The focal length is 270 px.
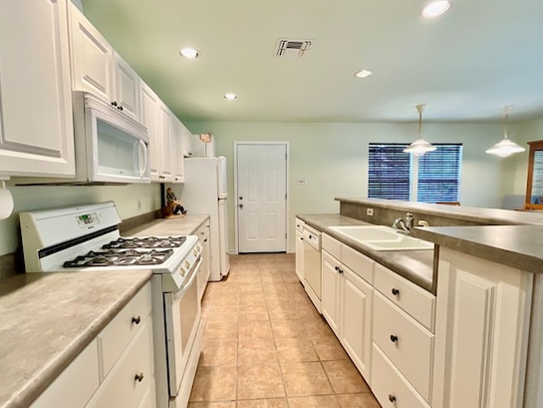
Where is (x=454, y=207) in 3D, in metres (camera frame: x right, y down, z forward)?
(1.28, 0.03, 1.93)

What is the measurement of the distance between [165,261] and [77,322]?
56 cm

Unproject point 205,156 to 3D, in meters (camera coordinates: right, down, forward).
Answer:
(-0.98, -0.70, 3.88)

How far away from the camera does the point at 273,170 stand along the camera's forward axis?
4856mm

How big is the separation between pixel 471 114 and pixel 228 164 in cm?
416

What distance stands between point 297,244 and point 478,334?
99.2 inches

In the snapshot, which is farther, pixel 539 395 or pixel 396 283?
pixel 396 283

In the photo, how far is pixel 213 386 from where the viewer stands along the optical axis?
1.67m

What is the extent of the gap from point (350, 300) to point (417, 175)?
4.30 m

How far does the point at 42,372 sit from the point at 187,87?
303 cm

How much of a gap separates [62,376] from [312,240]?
7.43ft

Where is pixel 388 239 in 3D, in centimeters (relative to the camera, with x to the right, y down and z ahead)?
(94, 29, 221)

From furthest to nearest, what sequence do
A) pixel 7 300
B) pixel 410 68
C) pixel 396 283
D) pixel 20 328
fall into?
pixel 410 68, pixel 396 283, pixel 7 300, pixel 20 328

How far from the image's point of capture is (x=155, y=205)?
10.4ft

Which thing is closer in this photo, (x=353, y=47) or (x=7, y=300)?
(x=7, y=300)

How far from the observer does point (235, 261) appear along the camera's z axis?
14.4 ft

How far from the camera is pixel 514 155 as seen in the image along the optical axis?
535 centimetres

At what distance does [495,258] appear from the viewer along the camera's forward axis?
2.45ft

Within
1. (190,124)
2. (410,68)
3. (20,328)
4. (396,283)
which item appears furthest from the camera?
(190,124)

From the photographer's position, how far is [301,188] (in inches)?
196

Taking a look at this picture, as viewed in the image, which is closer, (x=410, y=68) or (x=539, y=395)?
(x=539, y=395)

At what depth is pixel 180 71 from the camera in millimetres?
2567

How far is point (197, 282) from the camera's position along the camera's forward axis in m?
1.94
